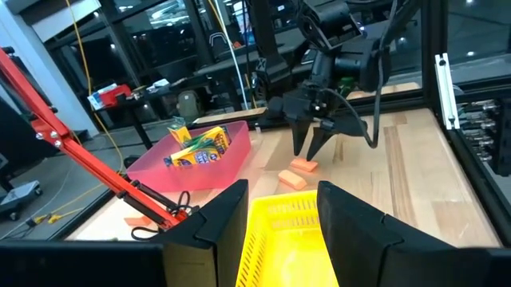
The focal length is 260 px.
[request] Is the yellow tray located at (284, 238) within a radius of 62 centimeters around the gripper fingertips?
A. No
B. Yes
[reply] B. Yes
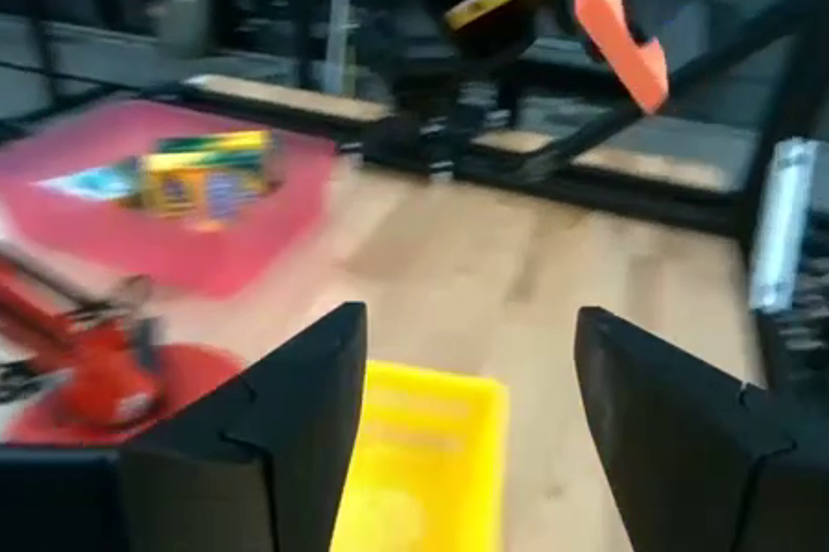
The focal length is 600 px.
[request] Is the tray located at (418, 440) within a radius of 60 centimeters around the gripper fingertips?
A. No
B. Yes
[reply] B. Yes
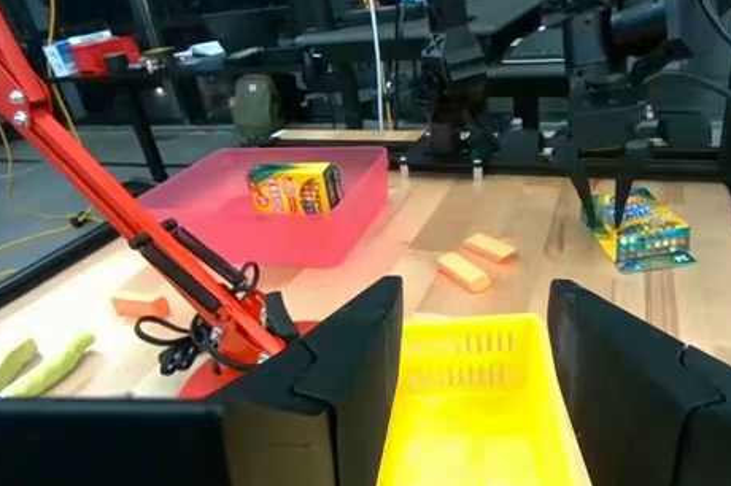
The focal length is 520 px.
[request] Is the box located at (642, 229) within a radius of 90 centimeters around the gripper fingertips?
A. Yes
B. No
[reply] A. Yes
